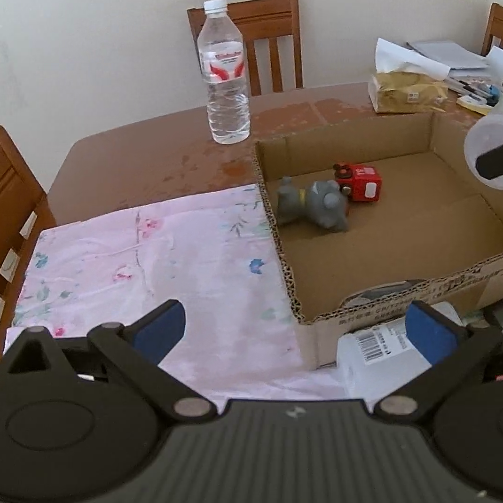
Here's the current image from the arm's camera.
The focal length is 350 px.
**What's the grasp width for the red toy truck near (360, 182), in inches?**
It measures about 1.9 inches.

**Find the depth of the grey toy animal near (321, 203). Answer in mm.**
334 millimetres, roughly.

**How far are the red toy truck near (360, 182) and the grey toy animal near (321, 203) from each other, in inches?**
It comes to 2.4 inches.

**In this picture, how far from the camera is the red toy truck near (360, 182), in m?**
0.367 metres from the camera.

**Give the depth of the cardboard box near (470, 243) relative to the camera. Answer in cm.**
Roughly 32.8 centimetres from the viewpoint.

